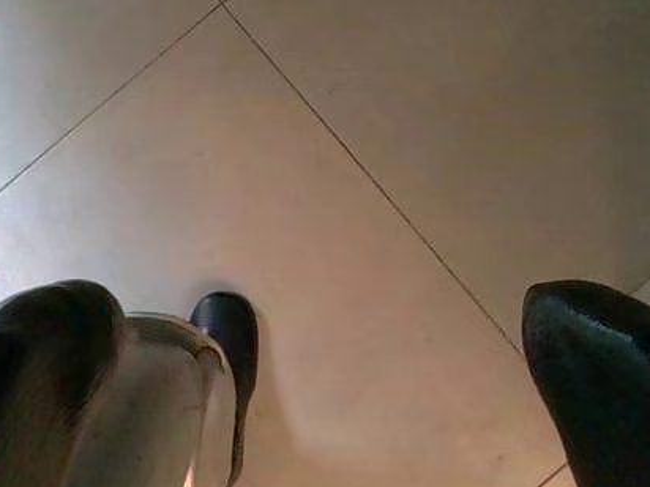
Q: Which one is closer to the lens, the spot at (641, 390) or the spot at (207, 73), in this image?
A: the spot at (641, 390)
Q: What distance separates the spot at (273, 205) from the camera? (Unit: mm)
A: 614 millimetres
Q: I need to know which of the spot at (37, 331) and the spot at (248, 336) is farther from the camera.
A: the spot at (248, 336)
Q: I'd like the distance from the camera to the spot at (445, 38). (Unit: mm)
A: 622 millimetres
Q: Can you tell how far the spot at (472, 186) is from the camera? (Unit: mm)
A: 621 millimetres
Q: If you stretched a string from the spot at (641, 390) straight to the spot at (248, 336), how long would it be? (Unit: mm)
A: 562 millimetres
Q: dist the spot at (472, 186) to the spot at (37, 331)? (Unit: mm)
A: 578 millimetres
